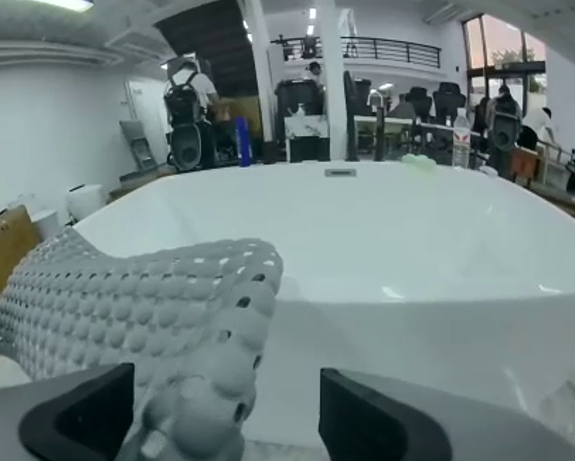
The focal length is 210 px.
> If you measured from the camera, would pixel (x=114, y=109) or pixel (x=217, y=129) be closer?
Pixel (x=217, y=129).
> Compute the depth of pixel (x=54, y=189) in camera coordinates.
5.7 feet.
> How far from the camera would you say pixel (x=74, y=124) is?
6.7 feet.
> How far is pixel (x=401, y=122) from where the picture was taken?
7.9 feet.
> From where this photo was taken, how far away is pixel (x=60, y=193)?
6.0 feet.
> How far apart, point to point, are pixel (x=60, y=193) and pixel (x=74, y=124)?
3.7 feet.
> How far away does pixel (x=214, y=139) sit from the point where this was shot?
7.1 feet.
